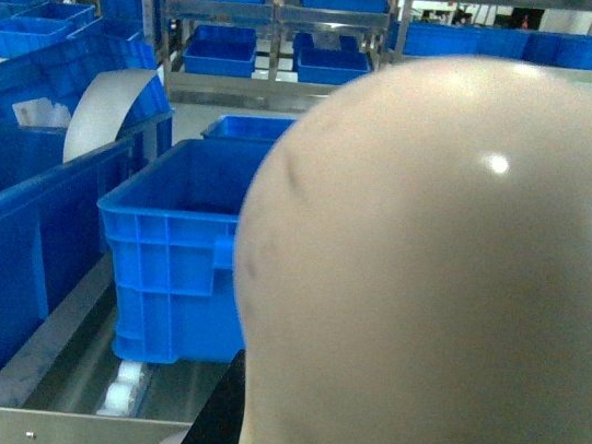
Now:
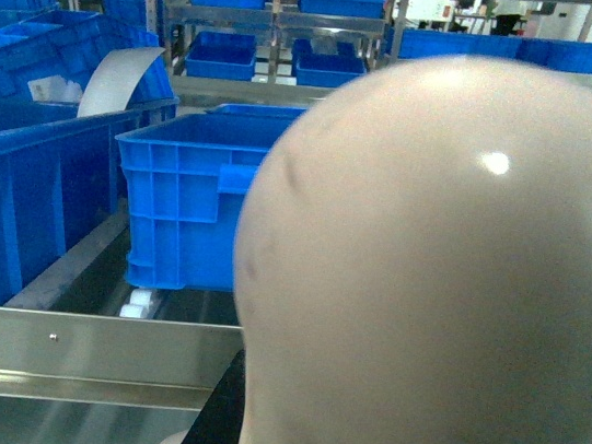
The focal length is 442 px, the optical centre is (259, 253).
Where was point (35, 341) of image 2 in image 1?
[10, 439]
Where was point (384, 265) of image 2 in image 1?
moved
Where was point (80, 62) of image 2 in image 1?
[68, 84]
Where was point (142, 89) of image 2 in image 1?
[135, 109]
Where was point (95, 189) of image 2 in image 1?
[82, 236]
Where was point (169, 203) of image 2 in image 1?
[158, 275]
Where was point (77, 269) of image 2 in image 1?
[59, 341]
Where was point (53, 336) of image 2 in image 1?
[29, 434]
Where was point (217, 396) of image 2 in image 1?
on the gripper
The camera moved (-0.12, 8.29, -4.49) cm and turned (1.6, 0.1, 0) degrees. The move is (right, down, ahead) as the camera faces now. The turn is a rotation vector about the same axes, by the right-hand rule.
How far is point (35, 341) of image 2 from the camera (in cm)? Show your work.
In image 1: (10, 439)
Lens distortion: small
Corrected for the turn = (10, 439) rotated by (-1.6, -0.1, 0) degrees = (6, 454)
Parallax in y = 454 - 341 = 113 px
Pixels from centre = 454 - 253 = 201 px
Depth = (focal length * move down - pixels from centre * move ahead) / parallax = (442 * 8.29 - 201 * (-4.49)) / 113 = (3664.18 - (-902.49)) / 113 = 4566.67 / 113 = 40.4 cm
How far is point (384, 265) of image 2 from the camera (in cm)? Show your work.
In image 1: it moved, so can't triangulate
Depth by eye ~ 5.3 cm
